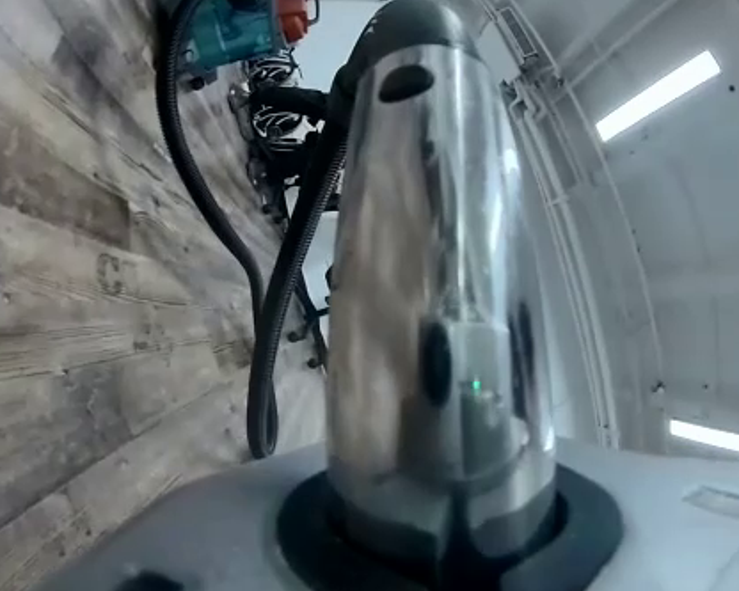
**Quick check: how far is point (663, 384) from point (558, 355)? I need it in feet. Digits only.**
5.3

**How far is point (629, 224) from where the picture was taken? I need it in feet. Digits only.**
7.5

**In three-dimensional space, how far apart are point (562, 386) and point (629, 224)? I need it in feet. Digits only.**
7.3

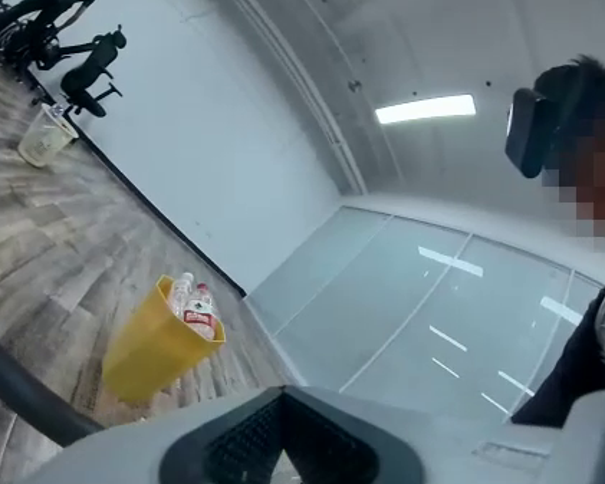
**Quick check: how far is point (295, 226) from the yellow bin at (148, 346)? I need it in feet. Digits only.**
11.8

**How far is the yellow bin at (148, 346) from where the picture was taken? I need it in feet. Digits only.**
1.2

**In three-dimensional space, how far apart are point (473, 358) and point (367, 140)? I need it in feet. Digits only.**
12.0

